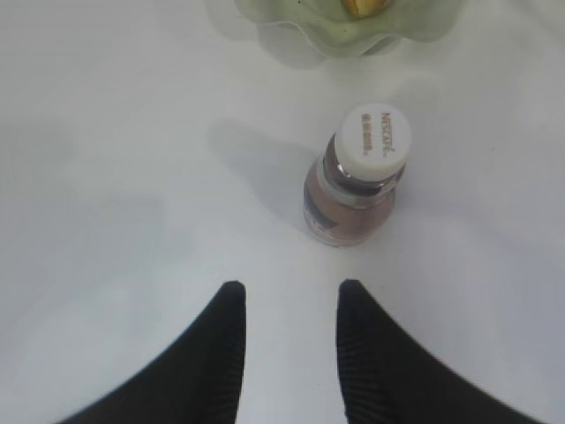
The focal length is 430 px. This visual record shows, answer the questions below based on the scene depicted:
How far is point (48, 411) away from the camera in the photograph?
12.43 inches

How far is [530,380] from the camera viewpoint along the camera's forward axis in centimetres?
30.7

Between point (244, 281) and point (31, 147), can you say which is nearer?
point (244, 281)

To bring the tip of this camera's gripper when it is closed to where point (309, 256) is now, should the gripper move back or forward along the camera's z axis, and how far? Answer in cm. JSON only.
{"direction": "forward", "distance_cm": 21.3}

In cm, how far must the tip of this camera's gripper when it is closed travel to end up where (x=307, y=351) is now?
21.3

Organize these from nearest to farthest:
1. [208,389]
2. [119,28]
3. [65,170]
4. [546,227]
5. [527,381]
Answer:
[208,389], [527,381], [546,227], [65,170], [119,28]

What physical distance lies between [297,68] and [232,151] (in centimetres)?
9.2

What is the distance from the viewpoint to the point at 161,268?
33.6cm

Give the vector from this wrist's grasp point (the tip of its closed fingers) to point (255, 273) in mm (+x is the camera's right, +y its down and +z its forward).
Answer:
(-23, 26, 212)

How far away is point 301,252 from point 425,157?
125mm

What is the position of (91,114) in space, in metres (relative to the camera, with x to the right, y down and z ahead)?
(-0.162, -0.070, 0.369)

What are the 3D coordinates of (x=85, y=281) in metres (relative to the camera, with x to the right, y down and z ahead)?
(-0.152, 0.064, 0.336)

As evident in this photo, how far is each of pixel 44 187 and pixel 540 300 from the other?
39.1 cm

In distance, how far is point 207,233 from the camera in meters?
0.34

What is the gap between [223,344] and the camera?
8.7cm

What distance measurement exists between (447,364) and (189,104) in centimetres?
28.4

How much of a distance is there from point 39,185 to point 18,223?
0.03 m

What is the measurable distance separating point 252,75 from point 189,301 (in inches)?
7.61

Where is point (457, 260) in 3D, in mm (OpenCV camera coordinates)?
(131, 47, 328)

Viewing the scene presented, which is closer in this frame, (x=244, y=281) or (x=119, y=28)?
(x=244, y=281)

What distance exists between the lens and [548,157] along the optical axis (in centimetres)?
34.3

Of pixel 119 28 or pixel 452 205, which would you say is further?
pixel 119 28

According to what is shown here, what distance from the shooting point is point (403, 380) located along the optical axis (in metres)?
0.07

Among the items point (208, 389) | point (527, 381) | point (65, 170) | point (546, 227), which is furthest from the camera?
point (65, 170)

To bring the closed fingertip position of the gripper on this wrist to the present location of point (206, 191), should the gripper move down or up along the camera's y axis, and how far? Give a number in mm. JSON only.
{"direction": "up", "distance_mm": 37}

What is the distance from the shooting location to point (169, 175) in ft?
1.16

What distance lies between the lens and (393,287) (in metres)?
0.33
